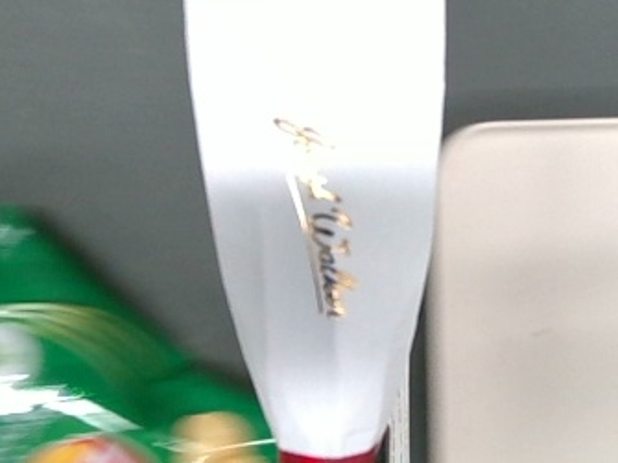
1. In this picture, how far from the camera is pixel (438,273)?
38.3 centimeters
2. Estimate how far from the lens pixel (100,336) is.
32.8 centimeters
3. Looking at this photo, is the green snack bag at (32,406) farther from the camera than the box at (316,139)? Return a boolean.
true
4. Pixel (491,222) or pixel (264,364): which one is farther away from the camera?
pixel (491,222)
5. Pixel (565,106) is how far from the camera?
37.4 centimeters
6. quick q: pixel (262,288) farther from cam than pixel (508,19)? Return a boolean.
false
